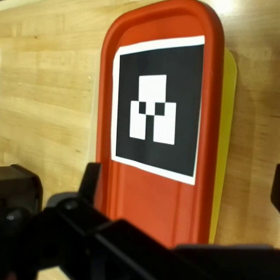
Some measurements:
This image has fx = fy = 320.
**camera to the red lid at 150,202 distance pls
(Unit: inches) Number only.**
9.6

**camera to the spot at pixel 196,17 distance pls
(Unit: inches) Number only.**
7.9

**camera to the spot at pixel 270,108 distance pls
(Unit: inches) Number only.**
9.9

**camera to the spot at pixel 95,180 distance pls
(Unit: inches) Number only.**
5.3

**camera to the spot at pixel 159,187 distance pls
(Unit: inches) Number only.**
9.2

**camera to the spot at pixel 172,14 distance pls
(Unit: inches) Number only.**
8.5

